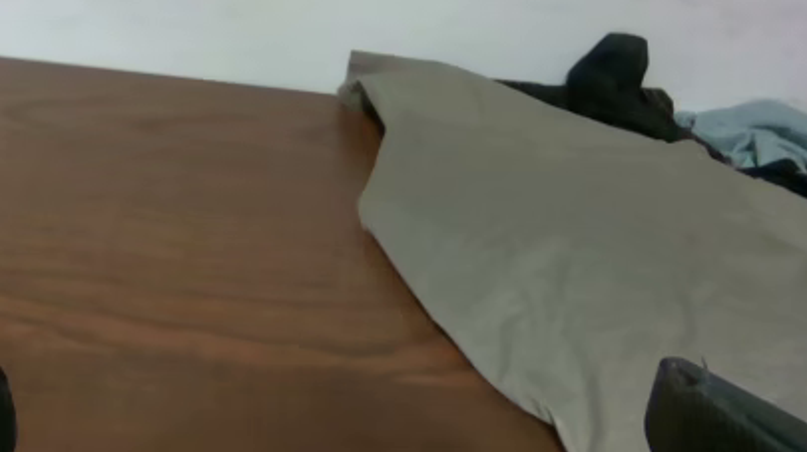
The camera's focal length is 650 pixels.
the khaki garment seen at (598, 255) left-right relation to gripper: right
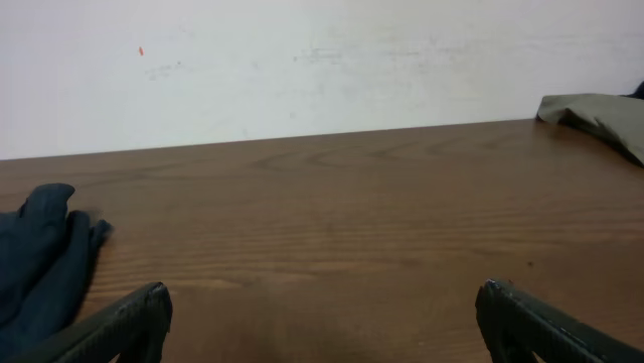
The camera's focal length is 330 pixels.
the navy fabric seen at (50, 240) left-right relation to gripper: left
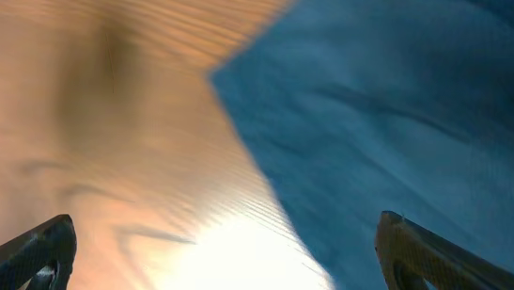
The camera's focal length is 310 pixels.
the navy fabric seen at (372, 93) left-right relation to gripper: right
